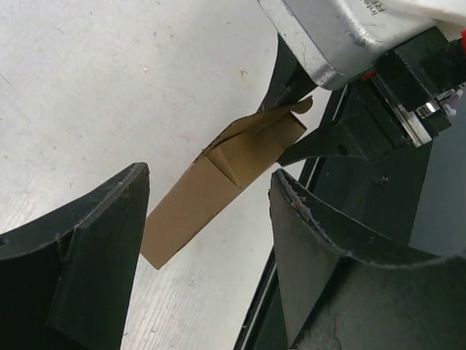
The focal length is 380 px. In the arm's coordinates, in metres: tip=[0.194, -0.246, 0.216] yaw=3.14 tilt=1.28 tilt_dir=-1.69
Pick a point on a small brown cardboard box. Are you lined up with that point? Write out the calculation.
Small brown cardboard box: at (254, 140)
Spot straight below the gripper: (159, 210)
Gap right in the picture: about 0.050 m
Gap up in the picture: about 0.040 m
Picture right, in the arm's axes = (cos(yaw), sin(yaw)) = (cos(3.14), sin(3.14)) = (-1.000, 0.002)
Picture up, in the arm's axes = (-sin(yaw), cos(yaw)) = (-0.002, -1.000)
Move = gap right * picture right + gap up * picture up = 0.050 * (-1.000, 0.002) + 0.040 * (-0.002, -1.000) = (-0.050, -0.040) m
New position = tip + move = (0.194, -0.246) + (-0.050, -0.040) = (0.144, -0.286) m
Distance to move = sqrt((-0.050)^2 + (-0.040)^2) = 0.064 m
Lined up (within 0.02 m)? 0.064 >= 0.02, so no
